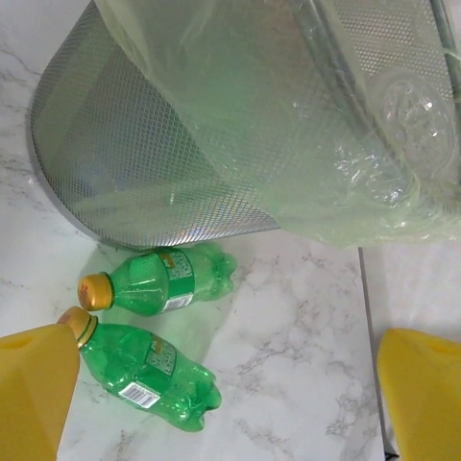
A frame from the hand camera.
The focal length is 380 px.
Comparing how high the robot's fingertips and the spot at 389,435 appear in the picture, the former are higher.
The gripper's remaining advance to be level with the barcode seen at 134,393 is 12 cm.
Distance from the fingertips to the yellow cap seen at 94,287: 23 cm.
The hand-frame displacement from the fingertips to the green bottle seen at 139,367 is 7 cm left, 17 cm down and 13 cm forward.
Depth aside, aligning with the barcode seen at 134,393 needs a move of 7 cm left and 19 cm down.
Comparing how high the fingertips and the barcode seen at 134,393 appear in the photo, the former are higher.
